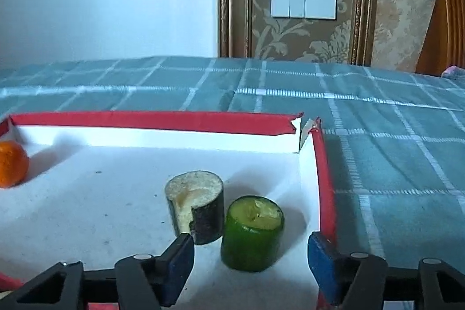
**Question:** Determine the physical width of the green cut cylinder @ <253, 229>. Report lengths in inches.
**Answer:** ~1.3 inches

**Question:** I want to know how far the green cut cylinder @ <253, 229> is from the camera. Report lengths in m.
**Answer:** ~0.171 meters

